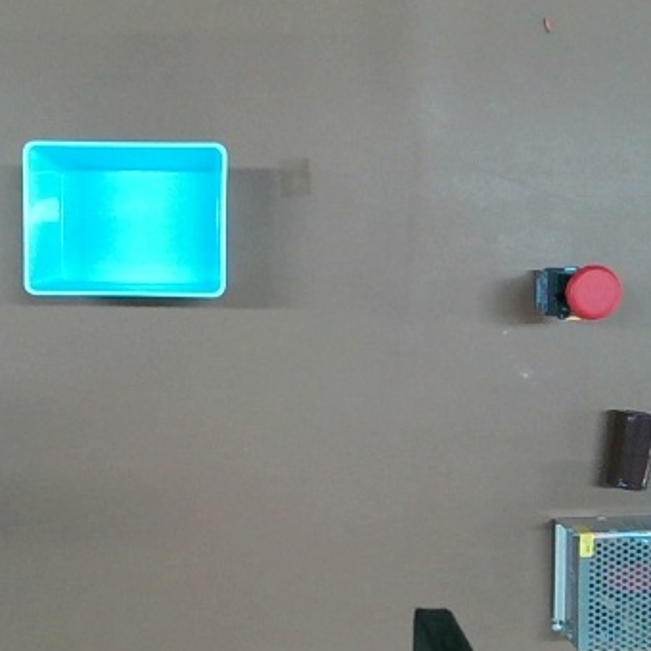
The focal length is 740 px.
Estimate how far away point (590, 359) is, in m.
0.600
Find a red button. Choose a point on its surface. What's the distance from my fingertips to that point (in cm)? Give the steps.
Where the fingertips would meet: at (198, 629), depth: about 16.4 cm
Red button: at (594, 288), depth: about 53.3 cm
Ahead = object depth - fingertip depth = 53.3 - 16.4 = 36.9 cm
Right of the fingertips: about 26.2 cm
Down from the fingertips: about -10.6 cm
Total distance = sqrt(ahead^2 + right^2 + down^2) = sqrt(36.9^2 + 26.2^2 + (-10.6)^2) = 46.5 cm
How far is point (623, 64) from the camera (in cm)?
57.4
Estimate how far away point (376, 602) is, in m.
0.623
